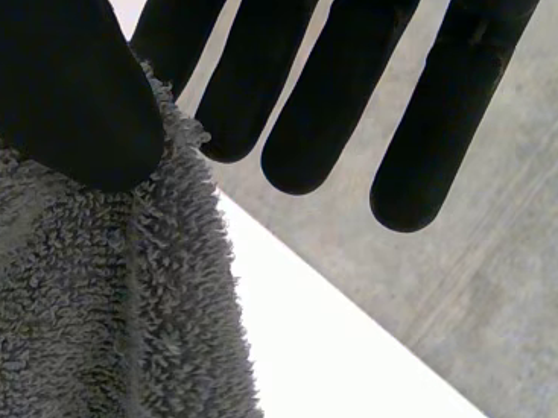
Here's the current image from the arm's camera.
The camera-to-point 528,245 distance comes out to 25.7 in.
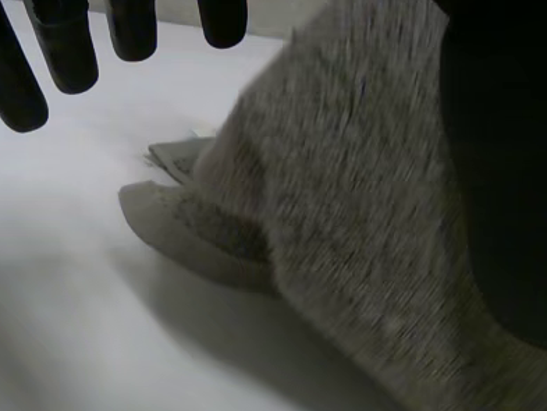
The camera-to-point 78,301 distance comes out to 8.4 in.
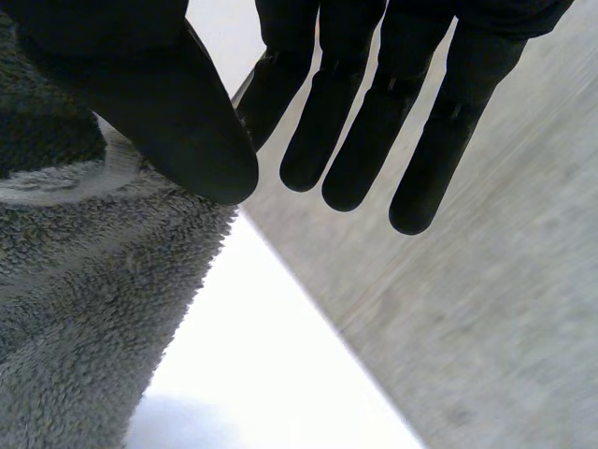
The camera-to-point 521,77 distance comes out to 21.2 in.
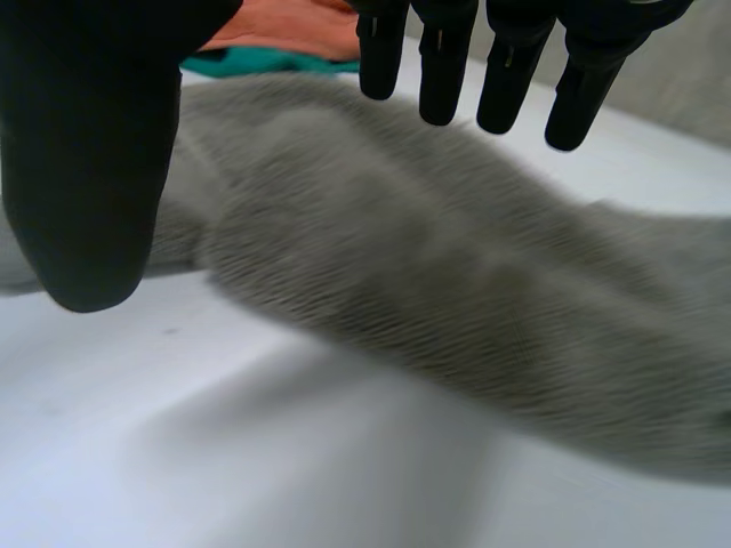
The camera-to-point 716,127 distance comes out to 22.0 in.
